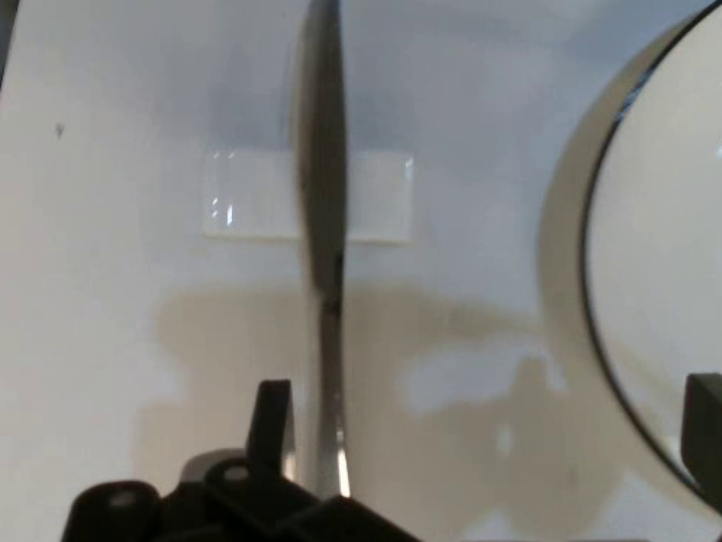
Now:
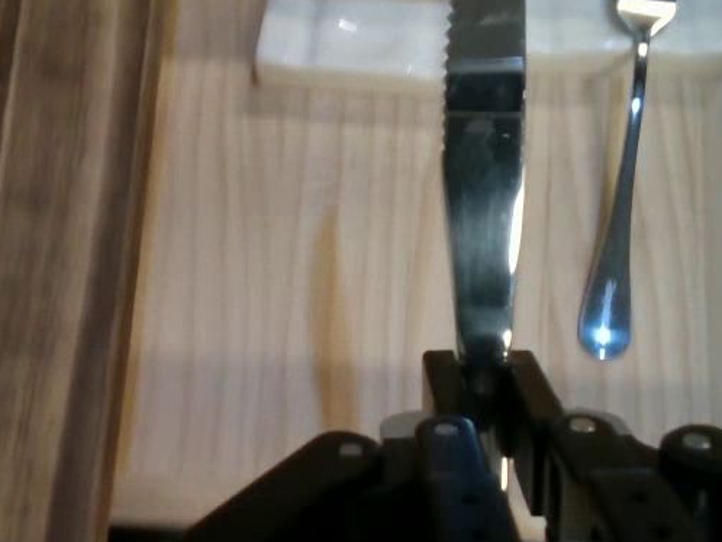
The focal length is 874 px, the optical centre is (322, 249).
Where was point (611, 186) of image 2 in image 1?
out of view
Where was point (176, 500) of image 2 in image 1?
out of view
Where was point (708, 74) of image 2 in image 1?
out of view
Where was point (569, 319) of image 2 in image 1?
out of view
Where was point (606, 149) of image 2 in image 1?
out of view
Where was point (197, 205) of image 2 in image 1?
out of view
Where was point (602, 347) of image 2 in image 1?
out of view
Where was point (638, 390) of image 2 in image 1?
out of view
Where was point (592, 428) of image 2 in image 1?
on the gripper
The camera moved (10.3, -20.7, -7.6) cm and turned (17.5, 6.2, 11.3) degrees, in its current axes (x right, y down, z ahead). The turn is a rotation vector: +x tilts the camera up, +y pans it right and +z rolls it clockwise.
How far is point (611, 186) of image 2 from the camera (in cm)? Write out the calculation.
In image 1: out of view, so can't triangulate
Estimated depth: about 39.1 cm
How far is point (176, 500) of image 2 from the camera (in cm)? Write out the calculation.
In image 1: out of view, so can't triangulate
Estimated depth: about 37.1 cm
